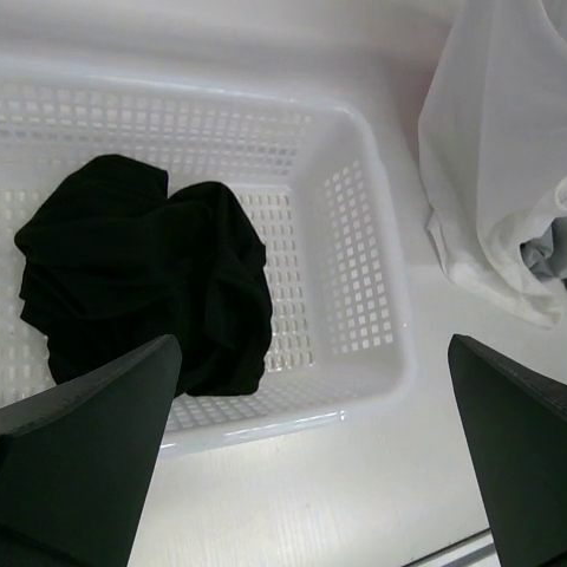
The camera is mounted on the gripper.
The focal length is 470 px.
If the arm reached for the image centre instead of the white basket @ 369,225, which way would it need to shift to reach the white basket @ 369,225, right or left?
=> Right.
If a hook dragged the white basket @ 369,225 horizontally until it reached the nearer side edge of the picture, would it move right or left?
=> Right.
